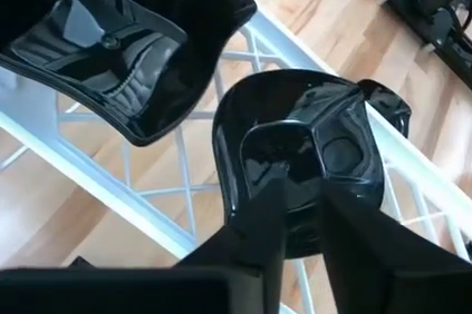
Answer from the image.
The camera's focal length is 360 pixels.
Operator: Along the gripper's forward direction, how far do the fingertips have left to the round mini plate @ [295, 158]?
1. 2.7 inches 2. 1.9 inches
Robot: 2. 1.9 inches
